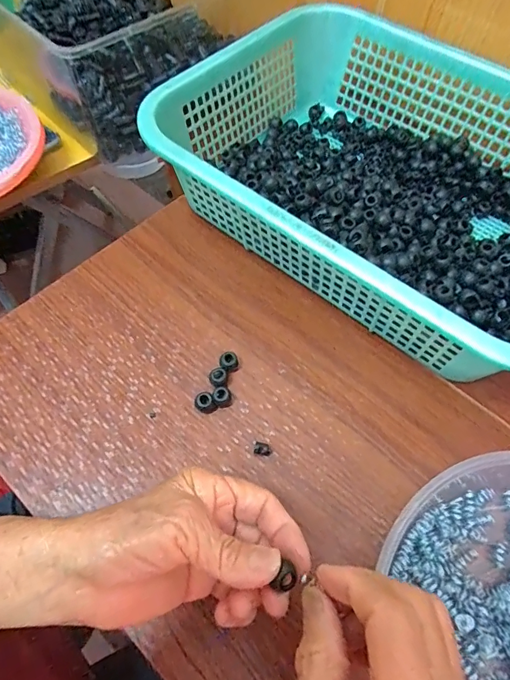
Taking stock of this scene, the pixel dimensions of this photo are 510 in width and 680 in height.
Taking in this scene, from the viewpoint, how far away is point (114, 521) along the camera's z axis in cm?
21.6

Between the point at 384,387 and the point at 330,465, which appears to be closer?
the point at 330,465

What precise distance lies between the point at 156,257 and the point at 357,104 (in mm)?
323

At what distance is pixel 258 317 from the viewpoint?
15.06 inches

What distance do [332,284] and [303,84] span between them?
0.311 meters

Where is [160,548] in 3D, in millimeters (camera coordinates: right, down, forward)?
(-47, 103, 209)

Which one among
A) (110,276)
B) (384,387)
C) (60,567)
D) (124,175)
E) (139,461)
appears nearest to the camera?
(60,567)

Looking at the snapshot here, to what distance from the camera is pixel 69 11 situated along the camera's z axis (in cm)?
55.9

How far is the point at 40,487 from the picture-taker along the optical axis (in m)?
0.304

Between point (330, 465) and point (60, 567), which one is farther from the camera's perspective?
point (330, 465)

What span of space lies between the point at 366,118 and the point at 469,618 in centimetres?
51.1

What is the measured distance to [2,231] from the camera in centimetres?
97.0

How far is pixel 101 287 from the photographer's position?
393 mm

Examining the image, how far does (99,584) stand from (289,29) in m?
0.535

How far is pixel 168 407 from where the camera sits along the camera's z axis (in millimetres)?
335

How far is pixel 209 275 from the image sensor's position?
0.399m

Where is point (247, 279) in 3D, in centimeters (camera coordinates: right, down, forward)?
(-0.7, -5.7, 40.0)

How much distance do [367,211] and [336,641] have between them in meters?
0.332

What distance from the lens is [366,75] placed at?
1.623 ft

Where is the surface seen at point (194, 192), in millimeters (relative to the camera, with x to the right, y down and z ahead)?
(-56, -136, 389)

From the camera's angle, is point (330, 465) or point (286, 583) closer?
point (286, 583)

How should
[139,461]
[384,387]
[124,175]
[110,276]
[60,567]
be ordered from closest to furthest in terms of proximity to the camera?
[60,567], [139,461], [384,387], [110,276], [124,175]

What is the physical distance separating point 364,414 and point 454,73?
0.368 meters
